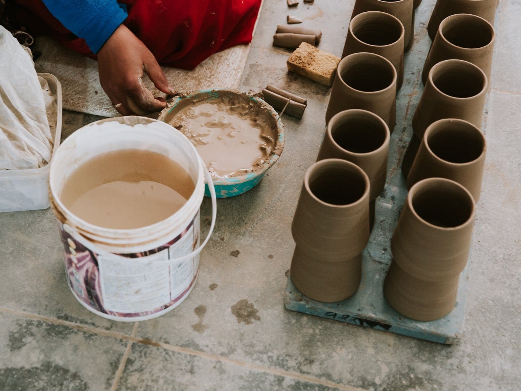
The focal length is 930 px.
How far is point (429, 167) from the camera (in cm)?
135.8
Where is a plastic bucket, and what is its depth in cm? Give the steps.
Pixel: (136, 251)
Endpoints: (125, 116), (136, 319)
Apparent span = sqrt((136 - 125)^2 + (319 - 116)^2) = 203 px
Physical span ≈ 30.1 cm
Depth = focal length * physical span / apparent span = 930 * 30.1 / 203 = 137.9 cm
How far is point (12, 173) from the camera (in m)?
1.51
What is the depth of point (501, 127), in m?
1.72
